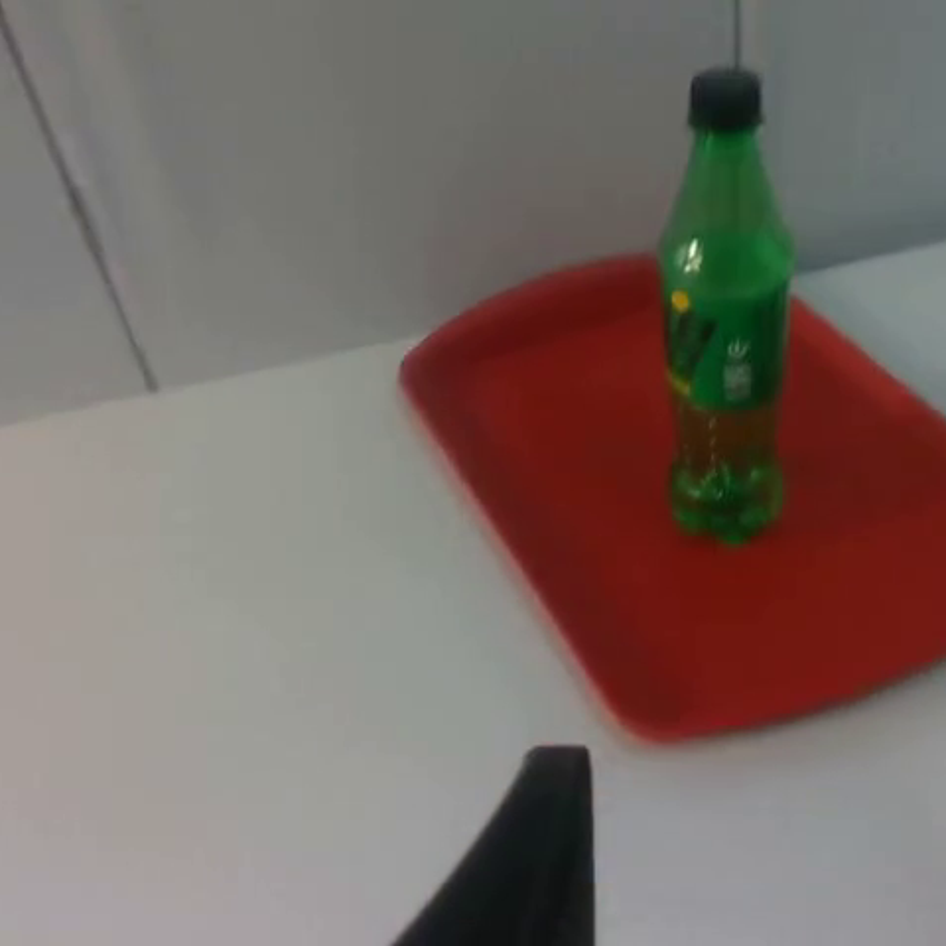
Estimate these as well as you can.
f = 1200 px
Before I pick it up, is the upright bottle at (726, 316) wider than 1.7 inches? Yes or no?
Yes

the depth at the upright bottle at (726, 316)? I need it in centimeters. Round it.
52

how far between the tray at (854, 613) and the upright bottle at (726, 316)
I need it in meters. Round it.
0.16

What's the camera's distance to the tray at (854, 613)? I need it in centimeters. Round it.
58

